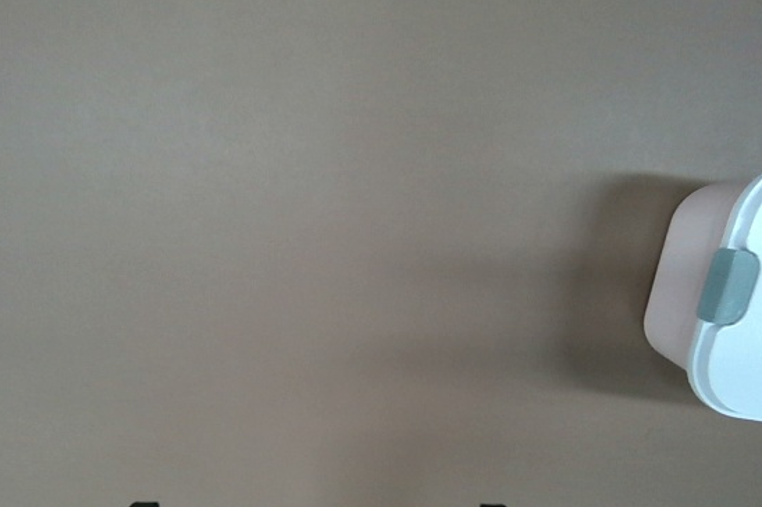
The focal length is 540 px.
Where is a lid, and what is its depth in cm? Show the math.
Pixel: (743, 345)
Edge pixels: (741, 195), (741, 417)
Size in the image = 417 - 195 = 222 px
Physical size ~ 20.3 cm
Distance = focal length * physical size / size in the image = 540 * 20.3 / 222 = 49.4 cm
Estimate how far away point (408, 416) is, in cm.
65.6
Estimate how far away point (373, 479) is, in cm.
67.8
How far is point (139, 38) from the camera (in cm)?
54.9
